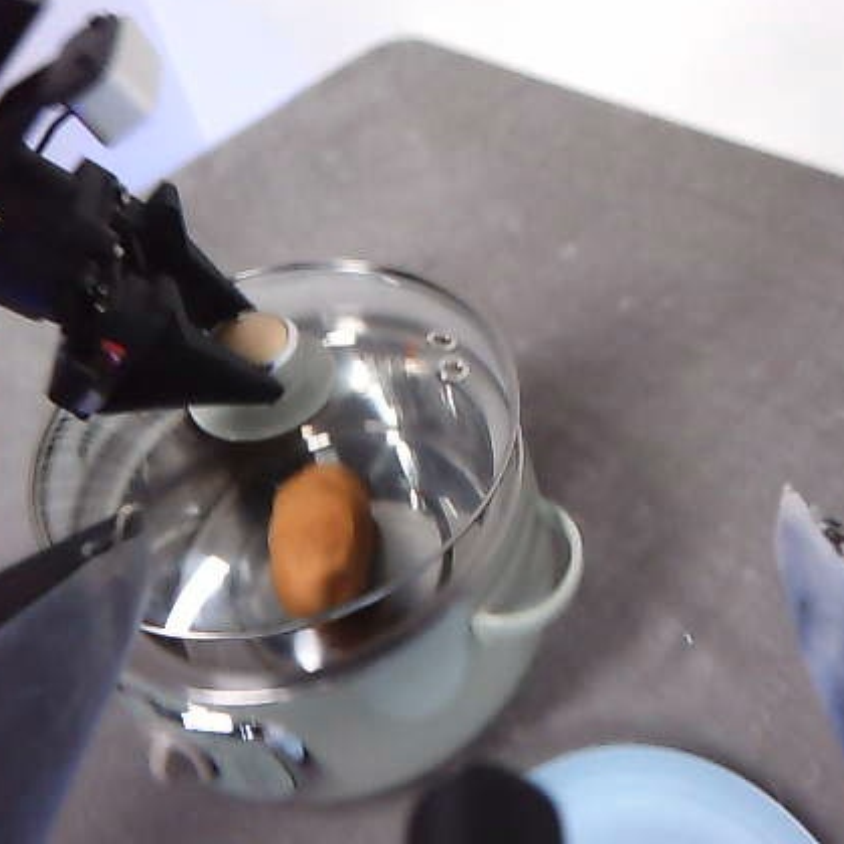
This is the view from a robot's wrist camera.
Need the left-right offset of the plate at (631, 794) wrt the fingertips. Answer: 8.0 centimetres to the right.
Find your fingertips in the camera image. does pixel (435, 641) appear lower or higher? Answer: Pixel (435, 641) is lower in the camera image.
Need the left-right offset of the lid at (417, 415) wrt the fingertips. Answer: 3.1 centimetres to the left.
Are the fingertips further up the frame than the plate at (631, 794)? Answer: Yes.
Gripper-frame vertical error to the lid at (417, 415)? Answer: You'd move 15.5 centimetres down.
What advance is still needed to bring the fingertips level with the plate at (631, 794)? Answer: That'd be 22.8 centimetres.
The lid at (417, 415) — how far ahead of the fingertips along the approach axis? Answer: Something like 37.5 centimetres.
